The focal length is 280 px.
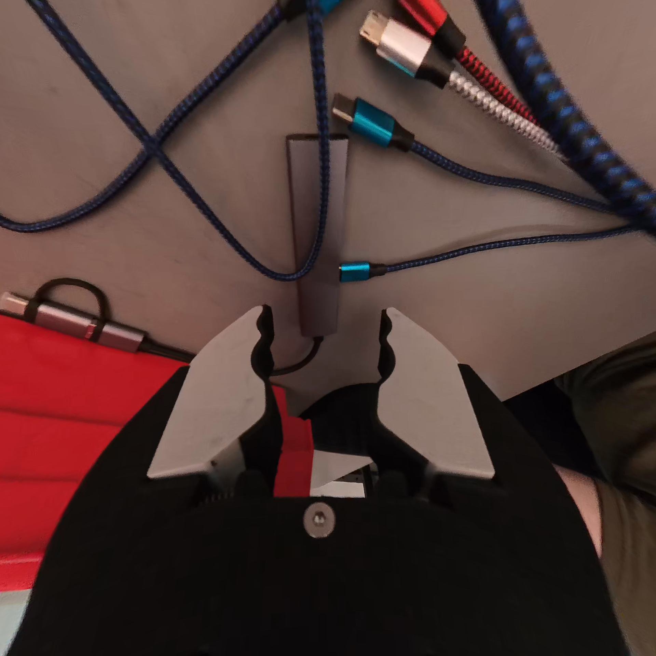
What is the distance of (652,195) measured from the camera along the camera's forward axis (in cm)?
6.0

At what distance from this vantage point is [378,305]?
0.552 feet

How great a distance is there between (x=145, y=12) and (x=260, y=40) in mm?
31

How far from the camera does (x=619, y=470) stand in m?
0.27

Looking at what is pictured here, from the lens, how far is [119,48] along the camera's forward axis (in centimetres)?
7.8

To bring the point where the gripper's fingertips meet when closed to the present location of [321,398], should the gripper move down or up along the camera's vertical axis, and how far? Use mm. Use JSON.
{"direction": "down", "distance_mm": 74}

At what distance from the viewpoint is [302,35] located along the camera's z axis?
8.0 centimetres

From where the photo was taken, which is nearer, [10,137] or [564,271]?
[10,137]

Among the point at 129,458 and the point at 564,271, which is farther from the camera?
the point at 564,271

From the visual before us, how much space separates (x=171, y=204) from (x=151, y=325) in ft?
0.26

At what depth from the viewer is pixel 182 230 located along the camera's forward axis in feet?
0.39

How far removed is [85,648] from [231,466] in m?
0.03

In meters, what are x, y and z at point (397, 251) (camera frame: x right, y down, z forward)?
(0.035, -0.039, 0.140)

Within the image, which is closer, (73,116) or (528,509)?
(528,509)

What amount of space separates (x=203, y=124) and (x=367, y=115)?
55 millimetres

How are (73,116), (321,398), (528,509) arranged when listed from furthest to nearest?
(321,398)
(73,116)
(528,509)

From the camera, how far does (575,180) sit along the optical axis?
0.12 m

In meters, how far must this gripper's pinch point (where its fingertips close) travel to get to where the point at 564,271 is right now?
0.14

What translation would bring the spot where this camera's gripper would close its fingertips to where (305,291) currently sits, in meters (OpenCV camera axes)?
(-0.012, -0.010, 0.002)

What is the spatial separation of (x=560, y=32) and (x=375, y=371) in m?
0.19

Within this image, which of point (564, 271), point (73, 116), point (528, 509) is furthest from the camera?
point (564, 271)

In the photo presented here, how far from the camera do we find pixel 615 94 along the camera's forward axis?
0.10 meters

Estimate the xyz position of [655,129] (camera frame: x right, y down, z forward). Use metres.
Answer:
(0.129, -0.078, 0.108)

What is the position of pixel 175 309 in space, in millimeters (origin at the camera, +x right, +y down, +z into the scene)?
(-85, -10, 153)

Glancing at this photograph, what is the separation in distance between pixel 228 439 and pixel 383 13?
124 mm

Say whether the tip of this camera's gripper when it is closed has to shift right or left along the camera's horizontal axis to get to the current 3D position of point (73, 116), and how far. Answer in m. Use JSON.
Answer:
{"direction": "left", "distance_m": 0.081}

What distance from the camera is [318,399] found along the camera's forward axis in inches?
9.96
